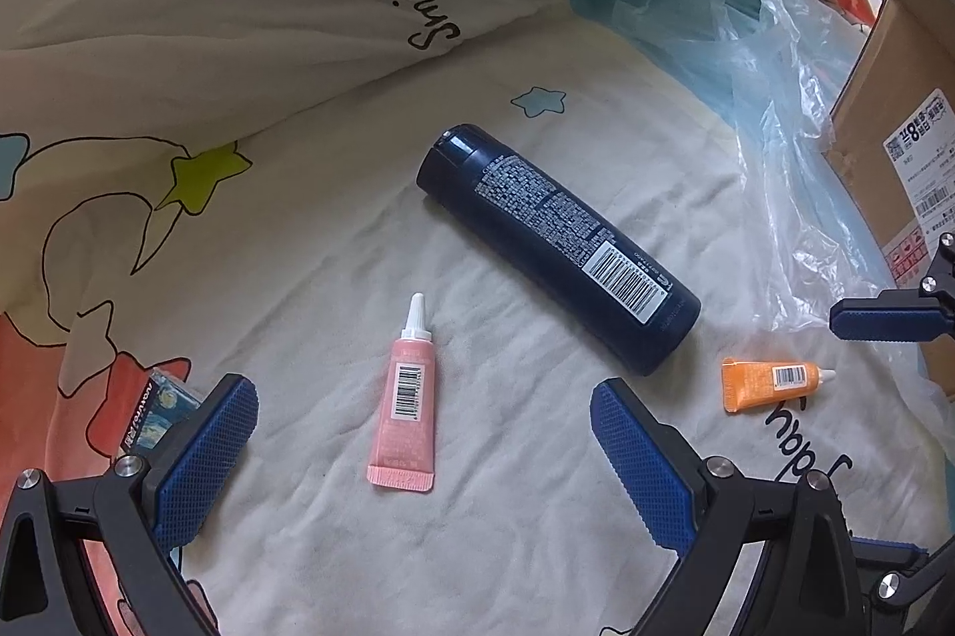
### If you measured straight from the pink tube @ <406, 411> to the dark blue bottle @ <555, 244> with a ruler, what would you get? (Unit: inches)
3.3 in

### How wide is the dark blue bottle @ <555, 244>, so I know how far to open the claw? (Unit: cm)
3.8 cm

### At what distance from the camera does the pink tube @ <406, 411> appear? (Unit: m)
0.144 m

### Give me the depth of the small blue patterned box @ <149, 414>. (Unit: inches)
5.3 in

